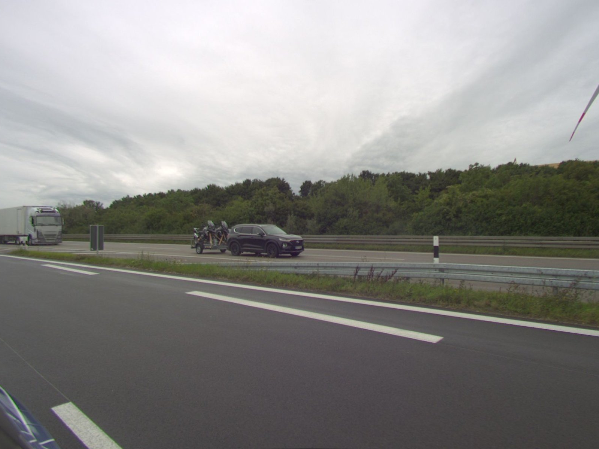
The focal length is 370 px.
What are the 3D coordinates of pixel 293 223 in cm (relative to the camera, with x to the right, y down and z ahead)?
(-47, -4, 3003)

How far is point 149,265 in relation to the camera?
14115mm

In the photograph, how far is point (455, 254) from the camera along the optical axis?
62.2 ft

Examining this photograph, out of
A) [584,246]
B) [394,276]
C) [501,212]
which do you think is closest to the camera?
[394,276]

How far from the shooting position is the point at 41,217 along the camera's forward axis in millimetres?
40651

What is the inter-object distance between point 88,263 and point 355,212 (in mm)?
17494

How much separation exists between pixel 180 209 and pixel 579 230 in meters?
46.7

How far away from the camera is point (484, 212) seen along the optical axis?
71.9 feet

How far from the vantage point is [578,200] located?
1972 centimetres

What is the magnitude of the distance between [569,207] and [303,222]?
731 inches

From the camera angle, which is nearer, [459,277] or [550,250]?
[459,277]

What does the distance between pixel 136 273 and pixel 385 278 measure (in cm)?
883

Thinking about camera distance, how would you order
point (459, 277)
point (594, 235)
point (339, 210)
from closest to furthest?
point (459, 277) → point (594, 235) → point (339, 210)

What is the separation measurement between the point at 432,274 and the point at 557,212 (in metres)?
16.8

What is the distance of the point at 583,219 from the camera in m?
18.9

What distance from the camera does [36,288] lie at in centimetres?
1002

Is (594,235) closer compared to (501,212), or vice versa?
(594,235)

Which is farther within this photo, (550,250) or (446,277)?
(550,250)

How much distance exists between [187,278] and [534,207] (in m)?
18.8

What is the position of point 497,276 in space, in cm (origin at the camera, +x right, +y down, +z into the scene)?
(366, 94, 677)

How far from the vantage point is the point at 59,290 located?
9.65 metres

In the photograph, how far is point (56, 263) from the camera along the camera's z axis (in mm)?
18234

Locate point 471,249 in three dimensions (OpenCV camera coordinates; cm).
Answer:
(922, 130, 1972)
